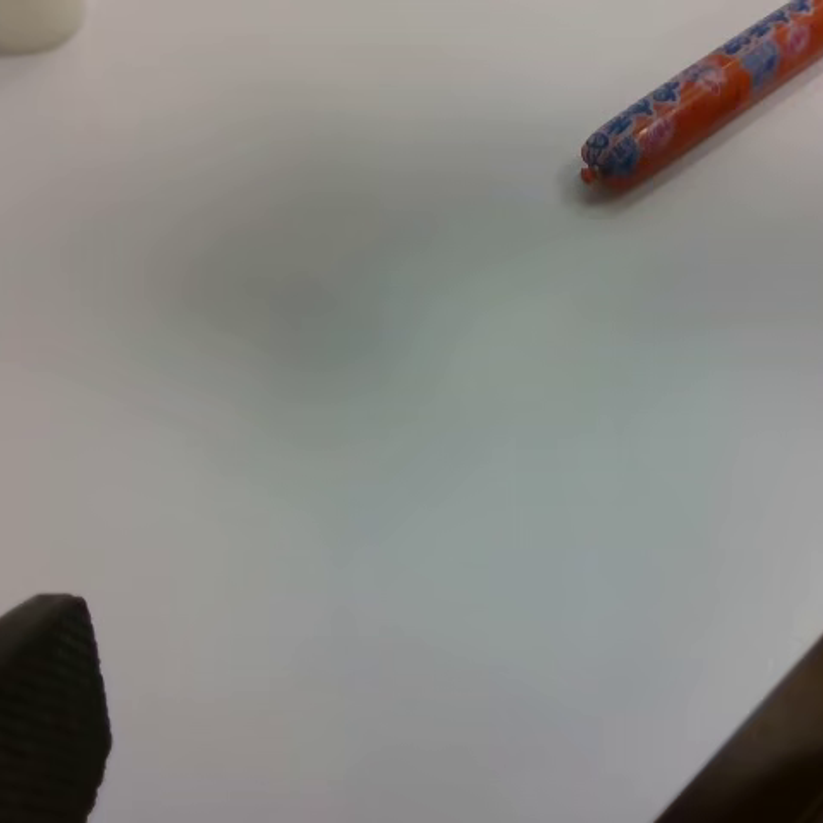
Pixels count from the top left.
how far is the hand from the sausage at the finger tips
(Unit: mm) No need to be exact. 371 mm
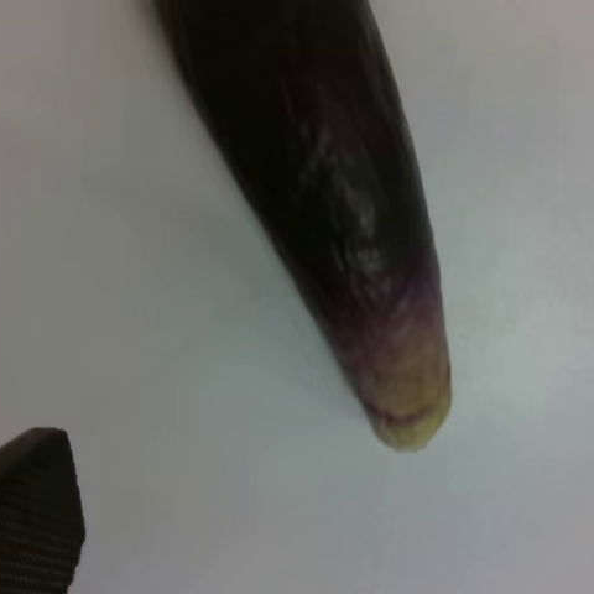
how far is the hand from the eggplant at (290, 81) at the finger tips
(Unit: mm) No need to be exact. 78 mm
